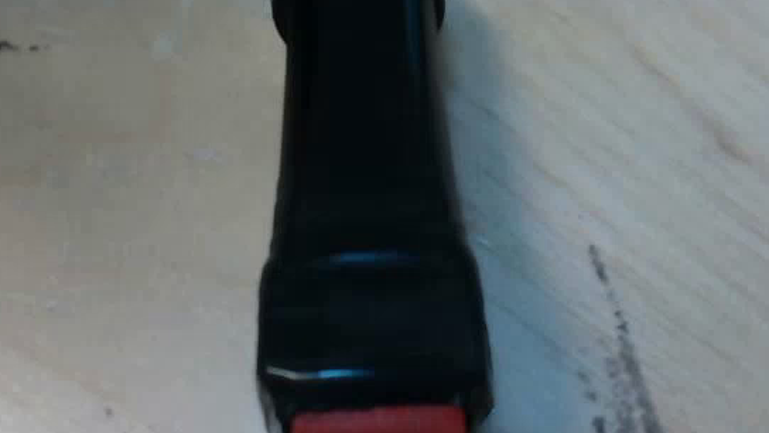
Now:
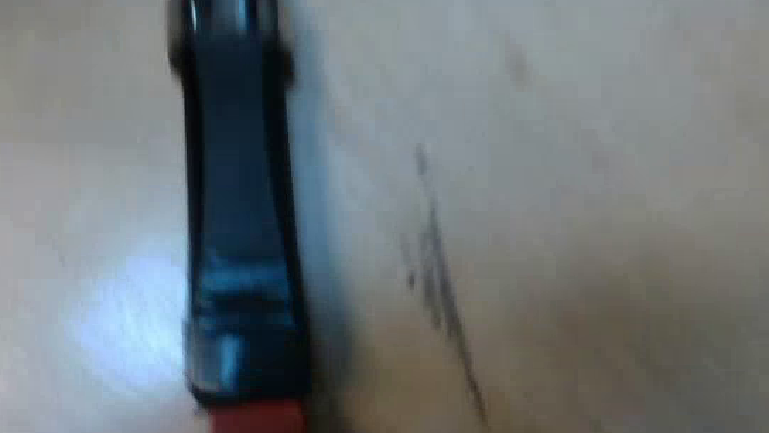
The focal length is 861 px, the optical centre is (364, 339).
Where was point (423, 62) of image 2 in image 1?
[590, 136]
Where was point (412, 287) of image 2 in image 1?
out of view
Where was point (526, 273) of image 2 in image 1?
out of view
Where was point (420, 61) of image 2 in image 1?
[586, 135]
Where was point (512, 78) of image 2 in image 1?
[718, 147]
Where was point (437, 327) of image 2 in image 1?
out of view
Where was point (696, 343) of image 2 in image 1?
out of view
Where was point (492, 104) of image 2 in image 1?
[694, 181]
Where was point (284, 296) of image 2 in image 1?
moved
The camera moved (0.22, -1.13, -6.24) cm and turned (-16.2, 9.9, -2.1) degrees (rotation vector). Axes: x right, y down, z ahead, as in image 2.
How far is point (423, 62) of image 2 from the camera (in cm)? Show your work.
Same point in image 1: (590, 136)
Lens distortion: small
Corrected for the turn = (590, 136) rotated by (16.2, -9.9, 2.1) degrees = (464, -129)
Parallax in y = -129 − 62 = -191 px
Pixels from centre = -129 − 339 = -468 px
Depth = (focal length × move down − pixels from centre × move ahead) / parallax = (861 × (-1.13) − (-468) × (-6.24)) / (-191) = (-972.93 − 2920.32) / (-191) = -3893.25 / (-191) = 20.4 cm
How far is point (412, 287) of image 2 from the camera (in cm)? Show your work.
Same point in image 1: out of view, so can't triangulate
Estimated depth ≈ 20.4 cm
